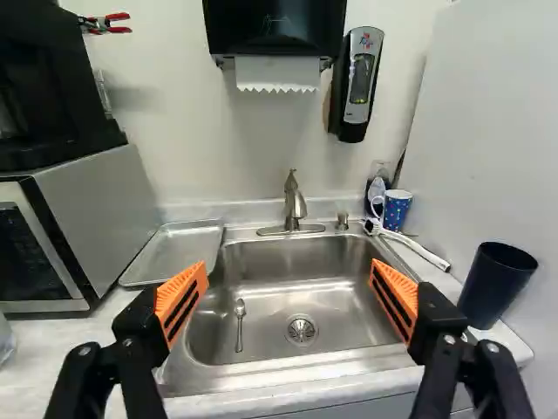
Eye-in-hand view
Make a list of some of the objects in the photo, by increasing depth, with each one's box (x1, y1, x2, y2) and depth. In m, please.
- dark blue cup: [457, 242, 538, 330]; 0.358 m
- black paper towel dispenser: [203, 0, 346, 68]; 0.429 m
- red spring clamp: [78, 12, 132, 35]; 0.470 m
- blue patterned paper cup: [371, 189, 412, 232]; 0.700 m
- metal spoon: [235, 299, 246, 353]; 0.703 m
- metal baking tray: [119, 220, 223, 286]; 0.707 m
- stainless steel sink: [155, 223, 416, 397]; 0.720 m
- white dish brush: [364, 218, 451, 272]; 0.727 m

